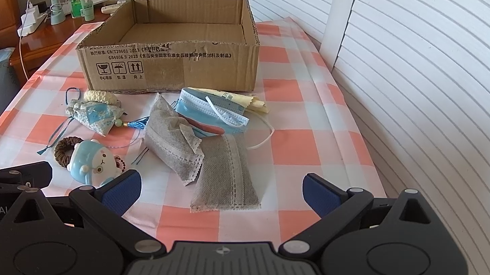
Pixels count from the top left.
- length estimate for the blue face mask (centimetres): 8.4
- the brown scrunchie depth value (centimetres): 26.1
